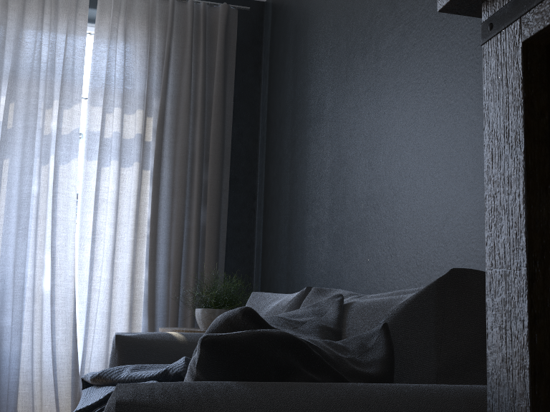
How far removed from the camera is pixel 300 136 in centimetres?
341

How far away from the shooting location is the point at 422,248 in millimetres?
1933

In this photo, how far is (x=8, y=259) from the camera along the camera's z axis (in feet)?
12.4

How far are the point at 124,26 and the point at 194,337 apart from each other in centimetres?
231

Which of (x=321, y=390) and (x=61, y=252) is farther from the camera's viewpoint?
(x=61, y=252)

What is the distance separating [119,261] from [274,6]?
6.53 ft

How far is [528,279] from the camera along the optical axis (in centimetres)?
74

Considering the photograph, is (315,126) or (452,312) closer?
(452,312)

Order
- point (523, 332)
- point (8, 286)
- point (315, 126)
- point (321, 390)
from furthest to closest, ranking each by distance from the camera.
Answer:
1. point (8, 286)
2. point (315, 126)
3. point (321, 390)
4. point (523, 332)

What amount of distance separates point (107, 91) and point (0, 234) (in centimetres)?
111

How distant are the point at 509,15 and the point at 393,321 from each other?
25.0 inches

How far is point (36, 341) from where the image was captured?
3661 millimetres

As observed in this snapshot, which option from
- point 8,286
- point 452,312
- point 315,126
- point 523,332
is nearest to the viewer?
point 523,332

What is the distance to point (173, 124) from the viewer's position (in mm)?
4160

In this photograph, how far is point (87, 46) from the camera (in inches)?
177

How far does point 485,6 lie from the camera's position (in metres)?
0.88

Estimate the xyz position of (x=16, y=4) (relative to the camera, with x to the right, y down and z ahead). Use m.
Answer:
(-1.65, -1.29, 4.04)

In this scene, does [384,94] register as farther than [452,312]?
Yes

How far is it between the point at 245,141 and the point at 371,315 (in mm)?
3178

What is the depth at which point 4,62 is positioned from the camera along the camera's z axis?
396 cm

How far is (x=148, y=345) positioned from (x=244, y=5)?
2782 millimetres

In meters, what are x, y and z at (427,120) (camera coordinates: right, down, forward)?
(0.47, -0.26, 1.97)

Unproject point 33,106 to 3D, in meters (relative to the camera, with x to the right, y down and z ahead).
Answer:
(-1.50, -0.62, 3.91)
